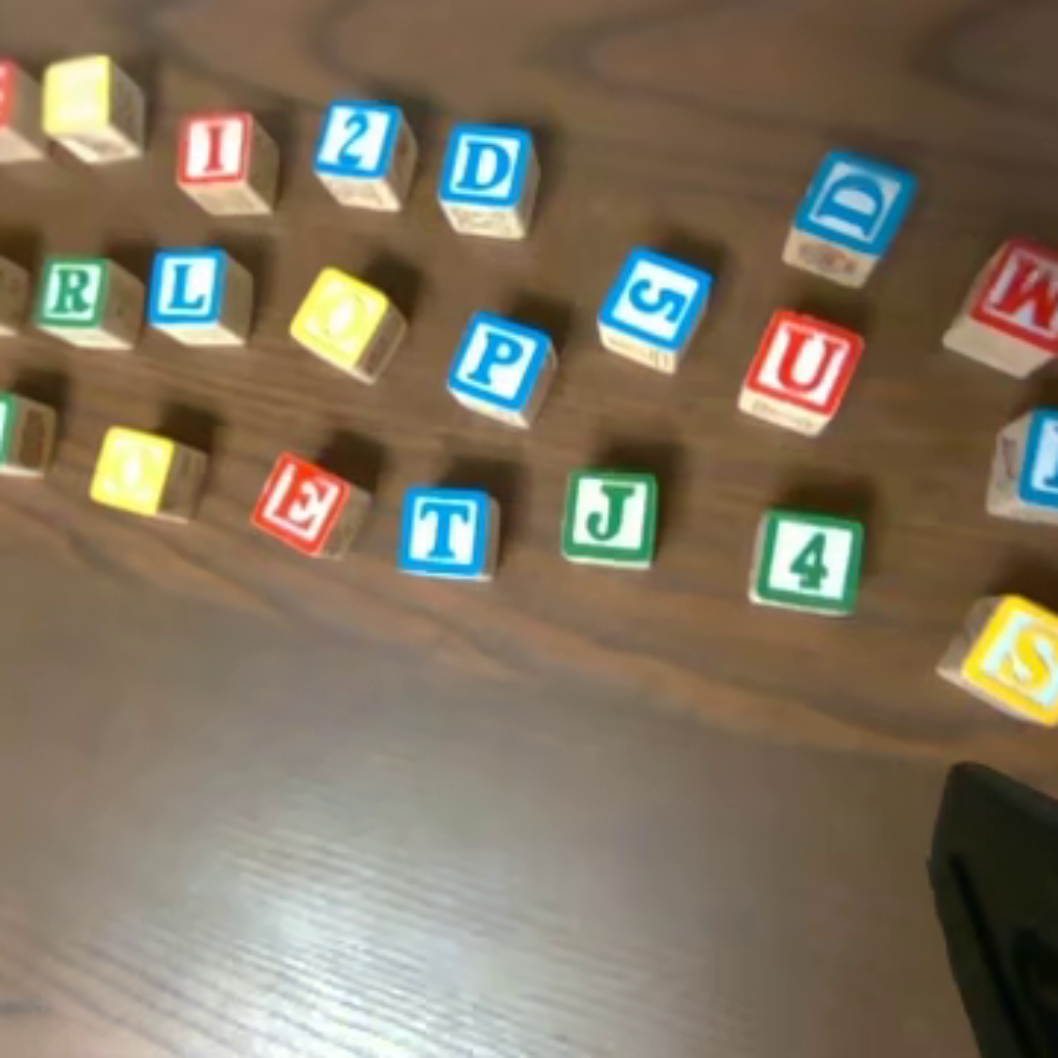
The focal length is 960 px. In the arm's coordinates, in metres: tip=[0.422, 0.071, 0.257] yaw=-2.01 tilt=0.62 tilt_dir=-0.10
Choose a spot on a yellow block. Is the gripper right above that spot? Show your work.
Yellow block: at (1030, 662)
Spot straight below the gripper: (586, 730)
Error right in the picture ~ 0.137 m
Error up in the picture ~ 0.024 m
Picture right, in the arm's axes = (cos(yaw), sin(yaw)) = (cos(-2.01), sin(-2.01)) = (-0.425, -0.905)
Picture up, in the arm's axes = (-sin(yaw), cos(yaw)) = (0.905, -0.425)
Move = error right * picture right + error up * picture up = 0.137 * (-0.425, -0.905) + 0.024 * (0.905, -0.425) = (-0.037, -0.134) m
New position = tip + move = (0.422, 0.071) + (-0.037, -0.134) = (0.385, -0.063) m
Length of the move = sqrt((-0.037)**2 + (-0.134)**2) = 0.139 m
Lined up (within 0.02 m)? 0.139 >= 0.02, so no
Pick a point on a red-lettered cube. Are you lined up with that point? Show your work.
Red-lettered cube: at (809, 357)
Spot straight below the gripper: (586, 730)
Error right in the picture ~ 0.077 m
Error up in the picture ~ 0.125 m
Picture right, in the arm's axes = (cos(yaw), sin(yaw)) = (cos(-2.01), sin(-2.01)) = (-0.425, -0.905)
Picture up, in the arm's axes = (-sin(yaw), cos(yaw)) = (0.905, -0.425)
Move = error right * picture right + error up * picture up = 0.077 * (-0.425, -0.905) + 0.125 * (0.905, -0.425) = (0.080, -0.123) m
New position = tip + move = (0.422, 0.071) + (0.080, -0.123) = (0.502, -0.052) m
Length of the move = sqrt(0.080**2 + (-0.123)**2) = 0.147 m
Lined up (within 0.02 m)? 0.147 >= 0.02, so no
